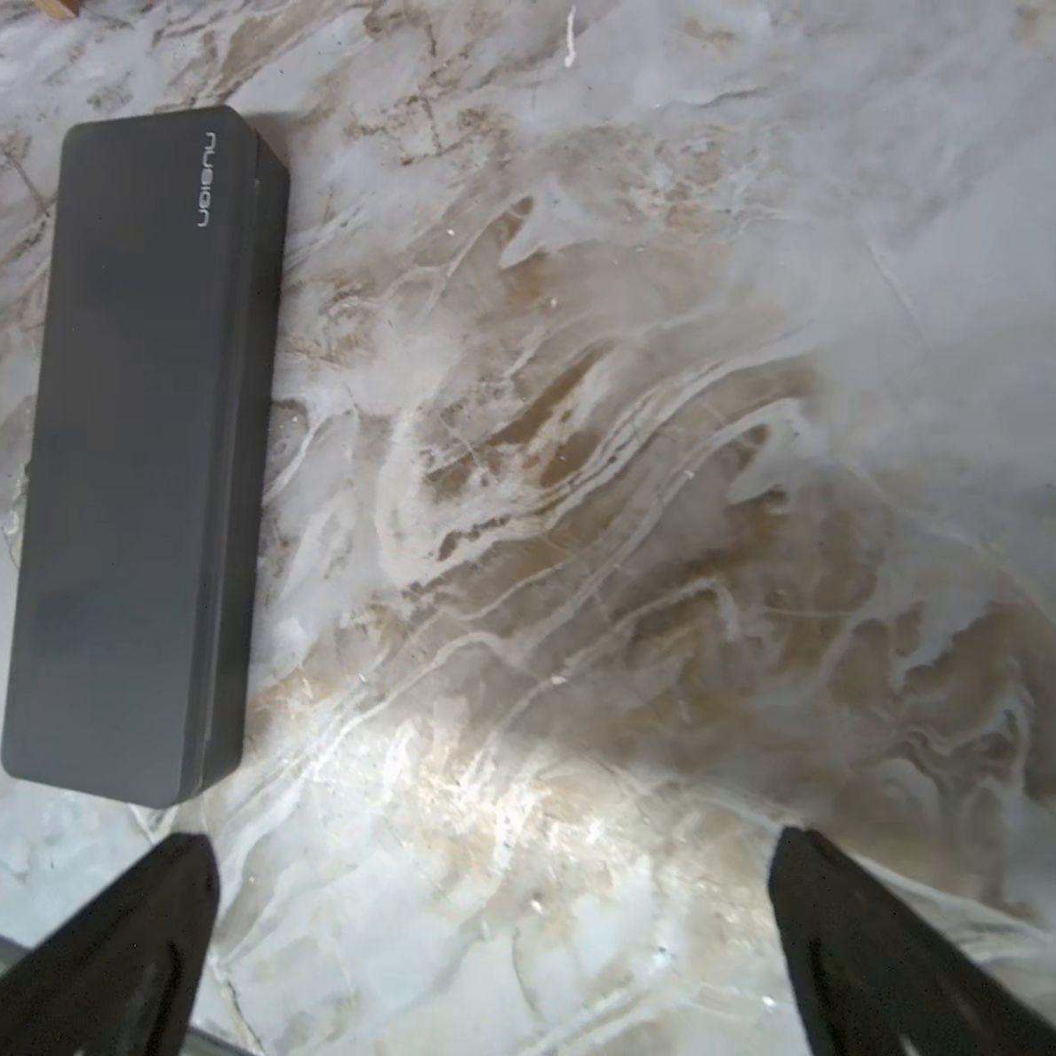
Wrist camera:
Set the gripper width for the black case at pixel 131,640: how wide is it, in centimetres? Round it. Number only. 7
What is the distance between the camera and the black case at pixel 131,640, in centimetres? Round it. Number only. 18
